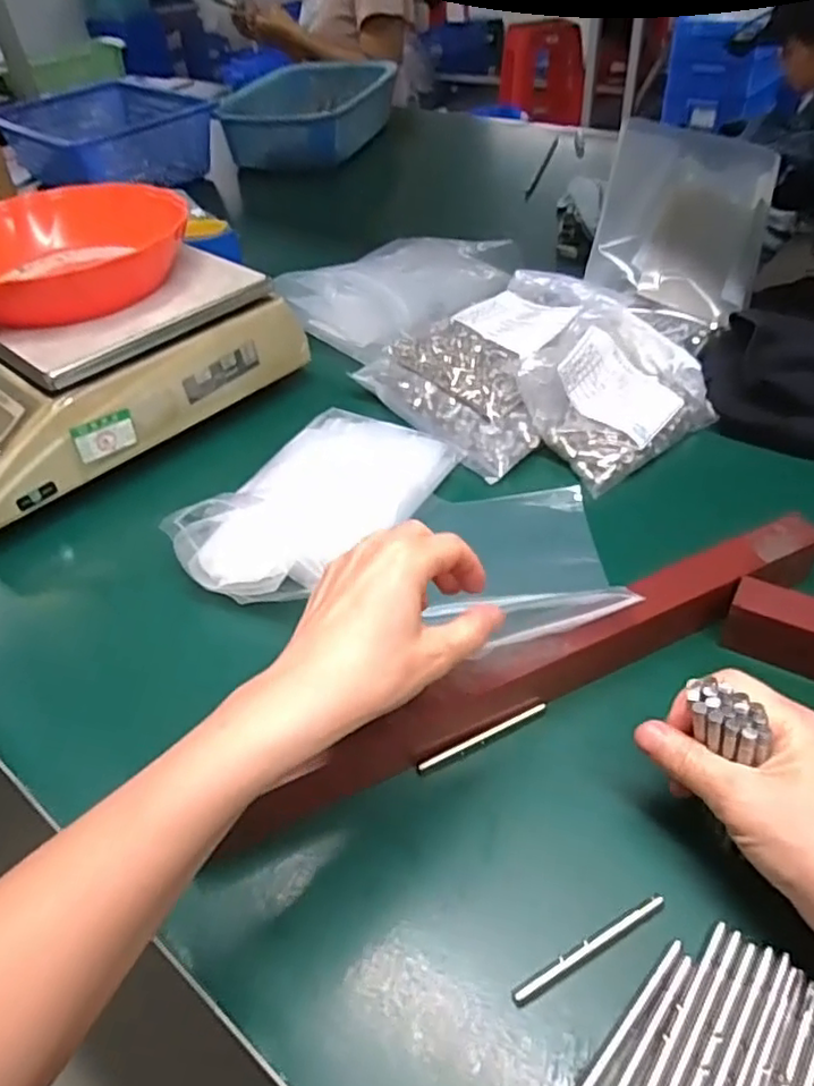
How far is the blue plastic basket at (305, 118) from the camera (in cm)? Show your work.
Edges: (215, 112), (391, 112)
Real size ~ 30.5 cm
Size in pixels = 391 - 215 = 176 px
Focal length ~ 710 px
Depth = focal length * real size / size in pixels = 710 * 30.5 / 176 = 123.0 cm
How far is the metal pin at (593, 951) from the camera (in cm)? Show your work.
Edges: (512, 1002), (663, 897)
Real size ~ 7.9 cm
Size in pixels = sqrt((663 - 512)**2 + (1002 - 897)**2) = 184 px
Depth = focal length * real size / size in pixels = 710 * 7.9 / 184 = 30.5 cm
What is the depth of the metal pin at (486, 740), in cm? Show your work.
Edges: (416, 772), (546, 706)
Real size ~ 7.9 cm
Size in pixels = sqrt((546 - 416)**2 + (772 - 706)**2) = 146 px
Depth = focal length * real size / size in pixels = 710 * 7.9 / 146 = 38.4 cm
